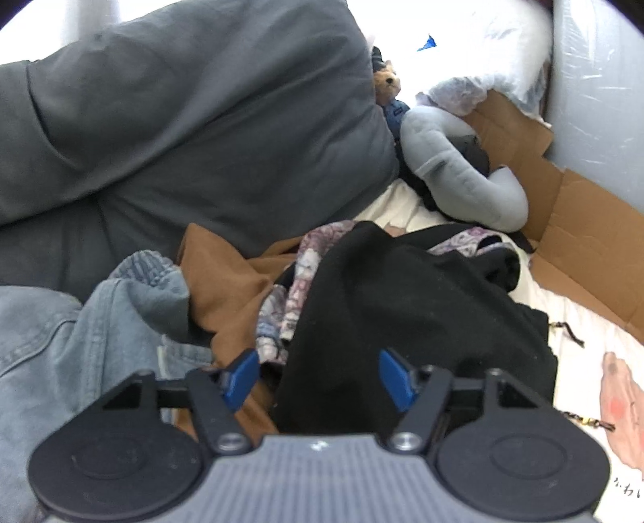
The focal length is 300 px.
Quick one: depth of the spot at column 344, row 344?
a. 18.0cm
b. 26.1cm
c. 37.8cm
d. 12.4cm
a. 18.0cm
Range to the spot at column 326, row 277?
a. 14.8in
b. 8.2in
b. 8.2in
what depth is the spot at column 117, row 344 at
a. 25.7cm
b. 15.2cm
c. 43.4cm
b. 15.2cm
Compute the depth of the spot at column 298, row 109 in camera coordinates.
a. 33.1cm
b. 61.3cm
a. 33.1cm
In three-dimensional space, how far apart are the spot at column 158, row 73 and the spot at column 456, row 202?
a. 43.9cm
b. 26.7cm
a. 43.9cm
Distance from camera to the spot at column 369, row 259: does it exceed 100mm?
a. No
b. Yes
b. Yes
